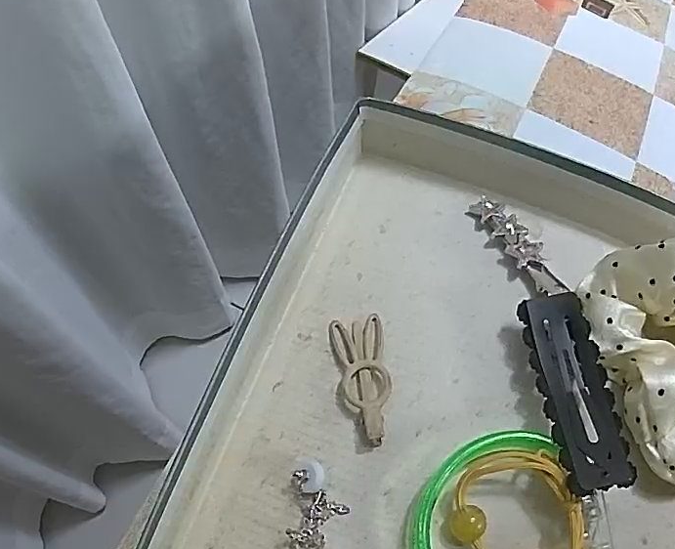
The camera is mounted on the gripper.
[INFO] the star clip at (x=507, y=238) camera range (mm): 266
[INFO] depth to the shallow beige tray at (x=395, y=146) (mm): 287
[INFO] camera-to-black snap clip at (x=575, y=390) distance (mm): 214
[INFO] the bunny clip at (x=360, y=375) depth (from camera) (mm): 238
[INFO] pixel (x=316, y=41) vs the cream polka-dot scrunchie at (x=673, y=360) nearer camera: cream polka-dot scrunchie at (x=673, y=360)
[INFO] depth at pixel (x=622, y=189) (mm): 251
